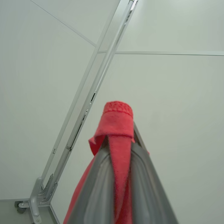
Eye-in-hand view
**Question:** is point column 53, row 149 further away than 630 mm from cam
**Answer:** Yep.

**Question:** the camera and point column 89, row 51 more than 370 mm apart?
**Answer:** Yep.

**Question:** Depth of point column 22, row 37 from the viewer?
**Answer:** 645 mm.

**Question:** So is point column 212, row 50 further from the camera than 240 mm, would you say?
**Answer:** Yep.

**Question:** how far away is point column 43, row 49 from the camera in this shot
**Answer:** 698 mm.

